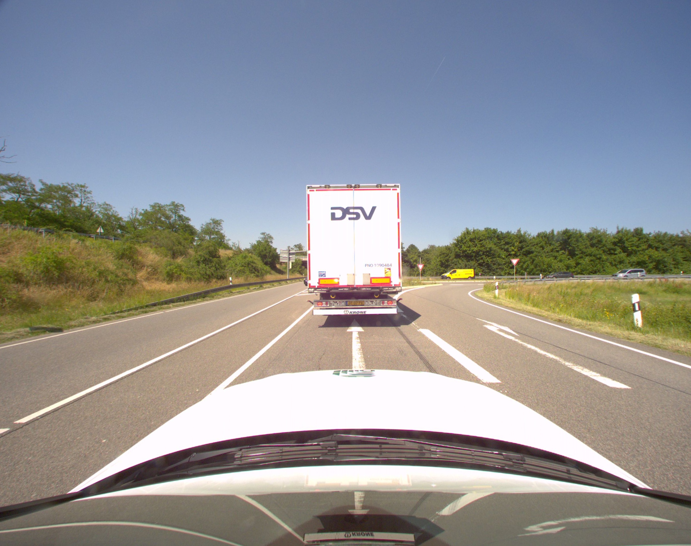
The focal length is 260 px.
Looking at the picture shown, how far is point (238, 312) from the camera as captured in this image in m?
10.3

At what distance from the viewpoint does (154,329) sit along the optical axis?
7403 millimetres

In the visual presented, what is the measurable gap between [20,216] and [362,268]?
37.5 metres

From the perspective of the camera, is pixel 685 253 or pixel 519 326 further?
pixel 685 253

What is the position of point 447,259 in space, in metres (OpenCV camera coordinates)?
(20.37, -2.44, 54.06)

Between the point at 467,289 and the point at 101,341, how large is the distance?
2511 cm

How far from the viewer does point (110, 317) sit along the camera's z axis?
29.6 feet

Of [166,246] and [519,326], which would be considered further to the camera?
[166,246]

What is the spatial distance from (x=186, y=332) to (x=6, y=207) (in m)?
32.2

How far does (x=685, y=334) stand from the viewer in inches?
306

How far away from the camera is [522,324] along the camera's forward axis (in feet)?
24.6

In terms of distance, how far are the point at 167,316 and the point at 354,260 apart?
305 inches

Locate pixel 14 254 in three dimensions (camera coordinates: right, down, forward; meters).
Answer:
(-17.69, -0.89, 13.64)

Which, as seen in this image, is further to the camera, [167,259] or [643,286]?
[643,286]

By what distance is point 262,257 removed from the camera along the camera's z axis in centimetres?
7234

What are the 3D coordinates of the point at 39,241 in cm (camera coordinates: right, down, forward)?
(-1954, -184, 1623)

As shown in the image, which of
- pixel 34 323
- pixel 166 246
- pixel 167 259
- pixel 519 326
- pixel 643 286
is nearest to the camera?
pixel 519 326

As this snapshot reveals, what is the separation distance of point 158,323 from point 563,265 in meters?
61.5

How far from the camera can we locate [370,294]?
9083 millimetres

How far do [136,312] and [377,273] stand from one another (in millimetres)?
9820

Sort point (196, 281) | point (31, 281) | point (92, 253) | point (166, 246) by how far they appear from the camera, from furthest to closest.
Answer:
point (166, 246), point (196, 281), point (92, 253), point (31, 281)

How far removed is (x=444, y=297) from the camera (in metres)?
15.6

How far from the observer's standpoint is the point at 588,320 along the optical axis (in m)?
8.27
